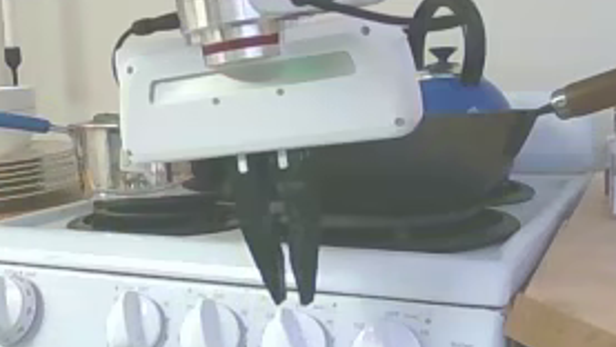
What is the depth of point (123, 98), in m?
0.586
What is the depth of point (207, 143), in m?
0.562
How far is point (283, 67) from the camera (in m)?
0.534
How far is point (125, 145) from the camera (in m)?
0.591
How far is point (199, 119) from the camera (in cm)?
56.2
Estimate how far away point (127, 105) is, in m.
0.585
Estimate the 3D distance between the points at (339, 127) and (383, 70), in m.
0.045
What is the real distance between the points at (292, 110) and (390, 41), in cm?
7.4
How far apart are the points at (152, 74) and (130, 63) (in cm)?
1.9
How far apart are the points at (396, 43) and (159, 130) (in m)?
0.167
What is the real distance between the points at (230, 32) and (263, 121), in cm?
5.8
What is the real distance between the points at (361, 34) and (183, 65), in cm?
12.3
